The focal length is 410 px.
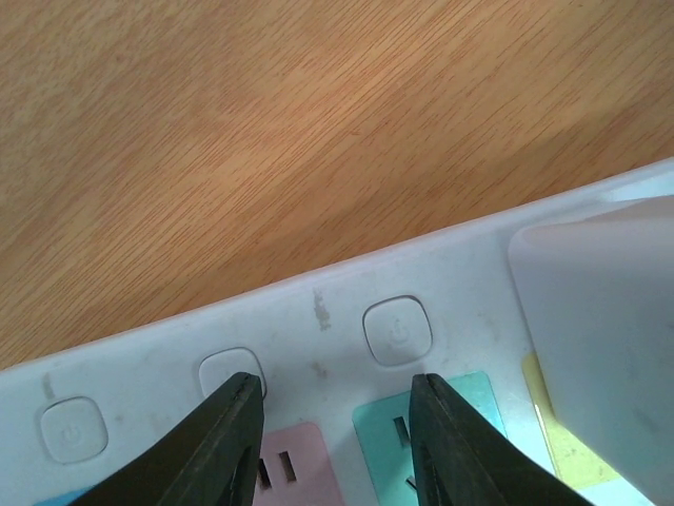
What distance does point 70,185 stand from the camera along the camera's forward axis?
130 millimetres

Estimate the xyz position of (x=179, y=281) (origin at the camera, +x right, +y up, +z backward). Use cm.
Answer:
(-4.8, -1.0, -12.9)

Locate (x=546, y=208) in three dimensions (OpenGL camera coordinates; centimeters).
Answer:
(5.0, 1.0, -9.6)

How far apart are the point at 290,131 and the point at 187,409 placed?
8.3 cm

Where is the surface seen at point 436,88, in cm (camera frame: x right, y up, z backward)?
(3.1, 4.9, -12.6)

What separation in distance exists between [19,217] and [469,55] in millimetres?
150

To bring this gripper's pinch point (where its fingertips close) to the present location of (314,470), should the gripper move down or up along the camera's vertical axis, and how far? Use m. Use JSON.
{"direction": "down", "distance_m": 0.019}

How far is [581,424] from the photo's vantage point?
8.4cm

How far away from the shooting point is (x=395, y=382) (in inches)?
3.83

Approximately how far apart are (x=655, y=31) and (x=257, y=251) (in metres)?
0.14

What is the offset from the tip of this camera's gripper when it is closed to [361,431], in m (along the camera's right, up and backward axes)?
(0.006, -0.009, -0.003)

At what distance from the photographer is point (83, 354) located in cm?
10.1

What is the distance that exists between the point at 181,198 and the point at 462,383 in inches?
3.81

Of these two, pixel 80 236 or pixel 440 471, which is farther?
pixel 80 236

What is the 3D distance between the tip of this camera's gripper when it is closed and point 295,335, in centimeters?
1.7

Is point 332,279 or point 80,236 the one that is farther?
point 80,236

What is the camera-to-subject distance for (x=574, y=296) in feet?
0.24

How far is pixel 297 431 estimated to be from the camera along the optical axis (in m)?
0.10

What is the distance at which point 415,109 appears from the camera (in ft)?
0.41

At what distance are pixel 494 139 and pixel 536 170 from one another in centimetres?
1.6

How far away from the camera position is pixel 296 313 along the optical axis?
0.322ft

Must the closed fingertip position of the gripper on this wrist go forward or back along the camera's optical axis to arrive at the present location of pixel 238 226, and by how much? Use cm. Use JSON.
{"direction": "forward", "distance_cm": 3.3}

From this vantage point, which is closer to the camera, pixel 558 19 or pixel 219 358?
pixel 219 358

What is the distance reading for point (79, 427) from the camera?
10.0 cm

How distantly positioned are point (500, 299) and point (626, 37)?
0.09 metres
